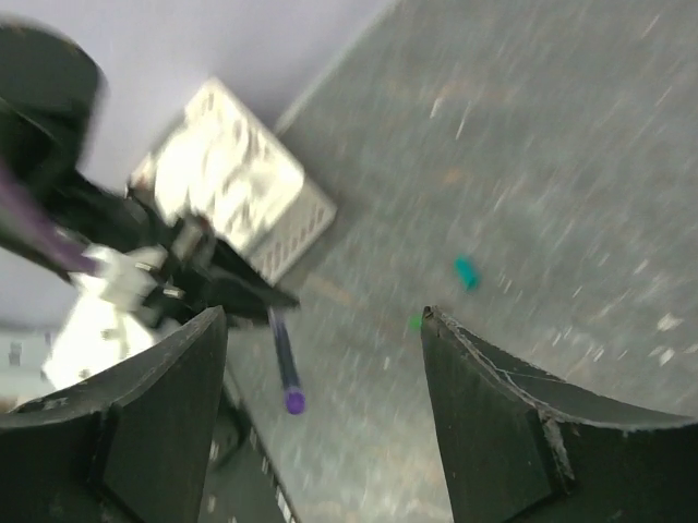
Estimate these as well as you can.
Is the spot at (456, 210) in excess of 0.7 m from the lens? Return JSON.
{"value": false}
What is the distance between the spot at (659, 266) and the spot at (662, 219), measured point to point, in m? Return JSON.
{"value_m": 0.039}
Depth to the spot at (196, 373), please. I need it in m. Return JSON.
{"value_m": 0.112}
